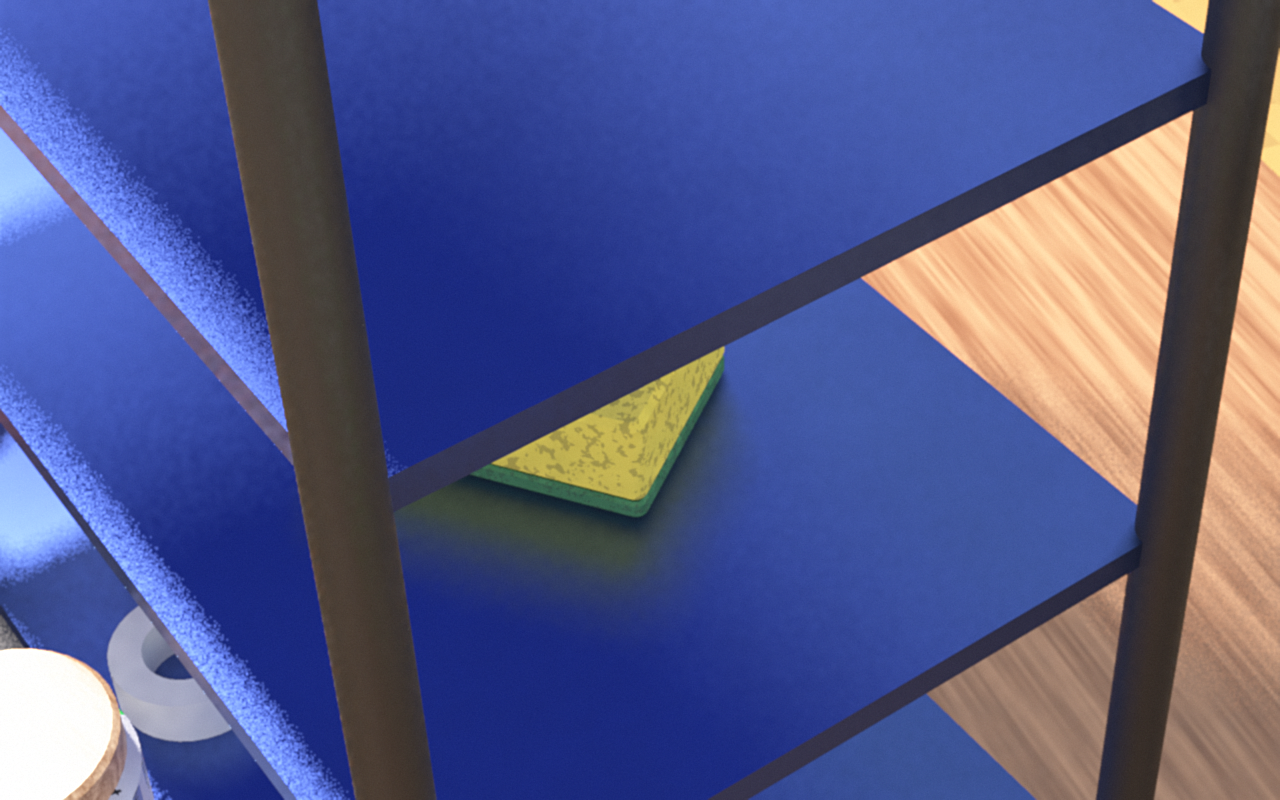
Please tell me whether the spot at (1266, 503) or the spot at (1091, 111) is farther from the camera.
Of the spot at (1266, 503) and the spot at (1091, 111), the one sitting further away is the spot at (1266, 503).
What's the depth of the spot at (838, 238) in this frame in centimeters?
The camera sees the spot at (838, 238) at a depth of 55.4 cm.
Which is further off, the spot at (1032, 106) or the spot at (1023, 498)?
Comparing the spot at (1032, 106) with the spot at (1023, 498), the object at greater depth is the spot at (1023, 498).
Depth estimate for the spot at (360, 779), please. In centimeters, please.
The distance between the lens and the spot at (360, 779) is 55.1 cm.
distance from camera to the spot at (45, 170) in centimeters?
The z-distance from the camera to the spot at (45, 170) is 59.3 cm.
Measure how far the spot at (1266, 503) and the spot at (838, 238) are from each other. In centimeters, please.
The segment joining the spot at (1266, 503) and the spot at (838, 238) has a length of 45.3 cm.
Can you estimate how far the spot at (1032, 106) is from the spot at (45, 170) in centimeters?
Measured in 3D, the distance from the spot at (45, 170) to the spot at (1032, 106) is 23.4 cm.
